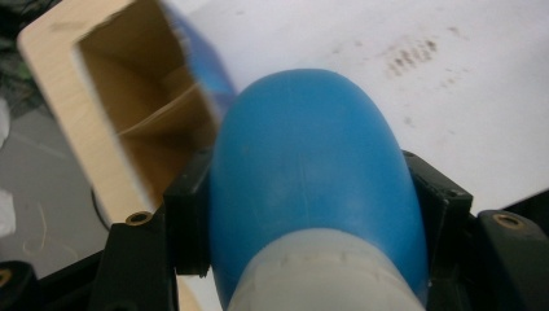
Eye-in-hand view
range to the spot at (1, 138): 1211 millimeters
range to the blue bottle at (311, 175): 69 millimeters
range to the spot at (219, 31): 411 millimeters
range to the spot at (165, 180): 308 millimeters
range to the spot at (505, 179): 371 millimeters
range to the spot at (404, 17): 374 millimeters
